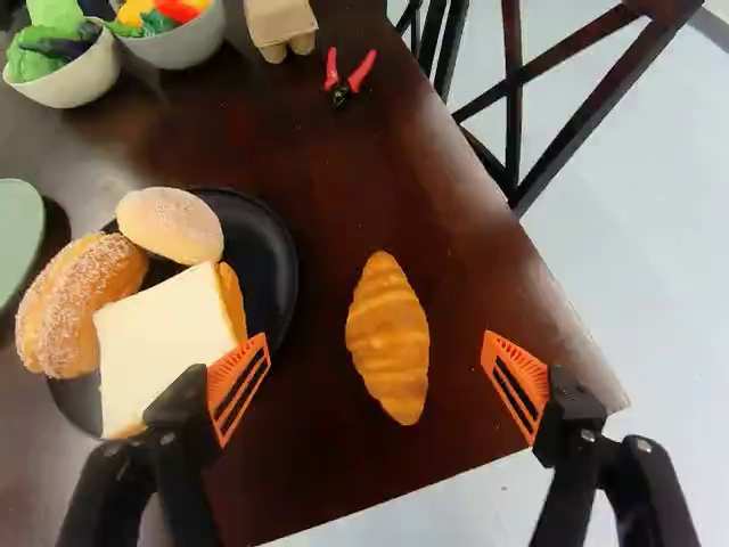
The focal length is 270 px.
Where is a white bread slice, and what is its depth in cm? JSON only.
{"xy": [165, 335], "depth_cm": 21.4}
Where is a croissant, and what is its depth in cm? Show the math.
Location: (387, 335)
Opposite edges: (387, 253), (387, 414)
Apparent size = 414 − 253 = 161 px
Real size ≈ 13.3 cm
Distance = focal length × real size ÷ apparent size = 270 × 13.3 ÷ 161 = 22.3 cm
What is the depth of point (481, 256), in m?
0.274
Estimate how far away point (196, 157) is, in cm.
35.4
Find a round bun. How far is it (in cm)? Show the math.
Location: (172, 223)
Opposite edges: (118, 201), (223, 243)
Apparent size = √((223 − 118)² + (243 − 201)²) = 113 px
Real size ≈ 10.1 cm
Distance = focal length × real size ÷ apparent size = 270 × 10.1 ÷ 113 = 24.1 cm
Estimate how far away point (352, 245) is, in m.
0.289
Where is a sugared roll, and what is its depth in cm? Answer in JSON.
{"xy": [79, 305], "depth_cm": 22.3}
